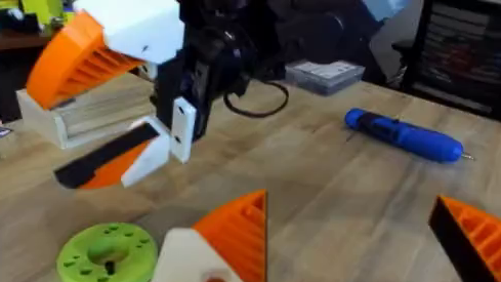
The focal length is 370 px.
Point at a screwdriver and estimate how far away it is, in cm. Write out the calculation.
Position in the image: (435, 147)
Edges: (344, 119), (473, 157)
Apparent size = √((473 − 344)² + (157 − 119)²) = 134 px
Real size ≈ 24.3 cm
Depth = focal length × real size / apparent size = 370 × 24.3 / 134 = 67.1 cm
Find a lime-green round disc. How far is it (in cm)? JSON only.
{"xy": [108, 255], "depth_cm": 38.3}
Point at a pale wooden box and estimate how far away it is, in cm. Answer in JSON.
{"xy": [96, 117], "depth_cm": 58.3}
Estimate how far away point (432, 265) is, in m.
0.436
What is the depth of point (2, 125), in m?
0.525
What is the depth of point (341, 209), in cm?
50.2
